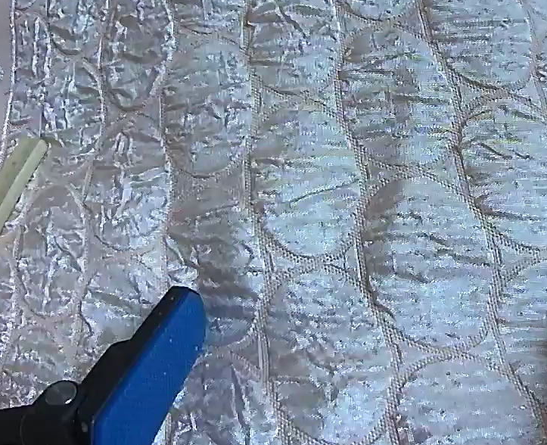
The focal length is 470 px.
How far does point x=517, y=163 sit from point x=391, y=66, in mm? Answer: about 47 millimetres
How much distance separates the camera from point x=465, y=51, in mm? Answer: about 124 millimetres
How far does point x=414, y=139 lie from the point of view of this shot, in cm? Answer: about 12.2 centimetres
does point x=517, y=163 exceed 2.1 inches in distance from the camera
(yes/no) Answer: yes
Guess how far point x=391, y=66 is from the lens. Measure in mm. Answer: about 129 millimetres
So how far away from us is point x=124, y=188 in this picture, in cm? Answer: about 13.8 centimetres
